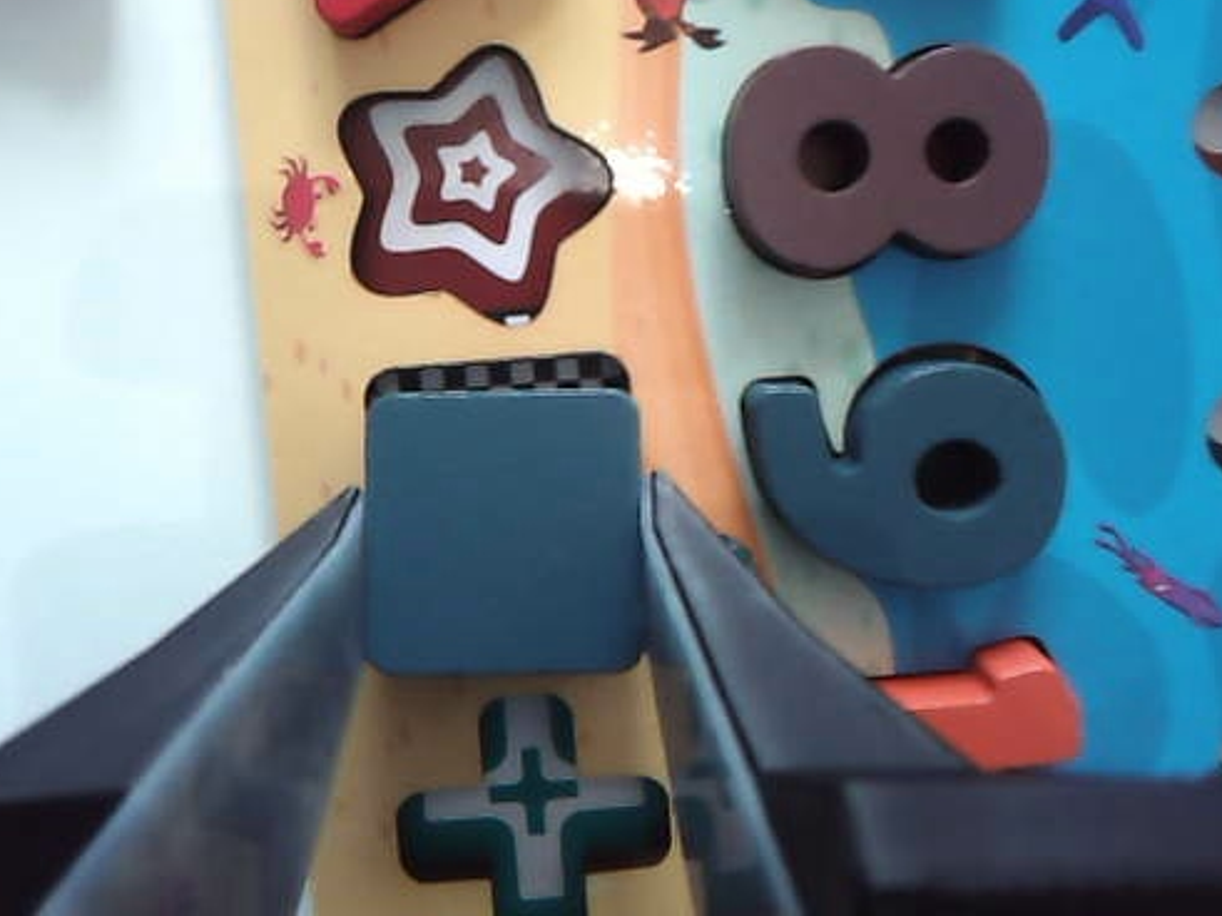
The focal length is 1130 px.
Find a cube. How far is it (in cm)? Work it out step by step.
Position in the image: (503, 528)
Edge pixels: (506, 387), (506, 673)
Size in the image = 673 − 387 = 286 px
Actual size ≈ 2.9 cm
Depth = focal length × actual size ÷ size in the image = 1130 × 2.9 ÷ 286 = 11.5 cm
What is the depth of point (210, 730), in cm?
7.2
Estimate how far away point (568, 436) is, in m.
0.117
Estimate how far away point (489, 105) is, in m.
0.145
